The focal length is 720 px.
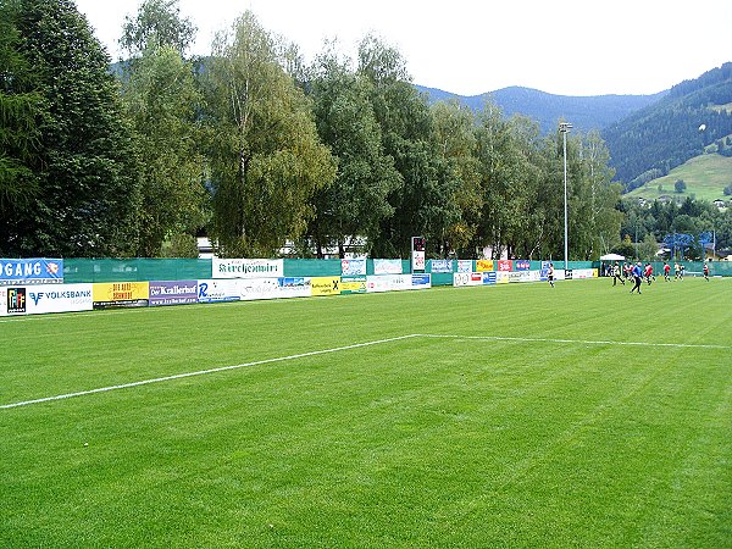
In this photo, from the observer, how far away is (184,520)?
511 centimetres

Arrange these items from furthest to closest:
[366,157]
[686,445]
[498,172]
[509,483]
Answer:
[498,172], [366,157], [686,445], [509,483]

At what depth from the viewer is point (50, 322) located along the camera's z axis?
77.0 ft

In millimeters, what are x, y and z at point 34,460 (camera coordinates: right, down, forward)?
(-3057, 1717, 6648)

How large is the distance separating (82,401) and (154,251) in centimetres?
4080

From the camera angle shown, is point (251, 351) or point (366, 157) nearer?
point (251, 351)

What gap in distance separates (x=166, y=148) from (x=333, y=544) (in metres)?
43.5

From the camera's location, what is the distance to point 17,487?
19.2 ft

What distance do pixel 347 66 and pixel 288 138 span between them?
17762mm

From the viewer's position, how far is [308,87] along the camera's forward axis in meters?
63.6

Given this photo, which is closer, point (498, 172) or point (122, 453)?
point (122, 453)

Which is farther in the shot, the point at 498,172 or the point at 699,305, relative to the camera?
the point at 498,172

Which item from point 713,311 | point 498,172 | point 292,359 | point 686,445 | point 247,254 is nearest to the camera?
point 686,445

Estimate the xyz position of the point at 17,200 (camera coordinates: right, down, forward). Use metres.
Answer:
(-17.30, -3.67, 35.78)

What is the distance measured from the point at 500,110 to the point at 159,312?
188 ft

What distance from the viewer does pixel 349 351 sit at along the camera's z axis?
14711mm

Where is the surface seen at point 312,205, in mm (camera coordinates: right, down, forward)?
(-4050, -5260, 54969)

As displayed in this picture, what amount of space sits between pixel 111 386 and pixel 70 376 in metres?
1.47

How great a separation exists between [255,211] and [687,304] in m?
27.7

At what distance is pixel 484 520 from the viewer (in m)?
5.09

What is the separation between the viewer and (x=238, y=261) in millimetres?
37781

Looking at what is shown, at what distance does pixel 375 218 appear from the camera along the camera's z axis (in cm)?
5791

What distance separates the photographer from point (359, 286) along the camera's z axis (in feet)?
149
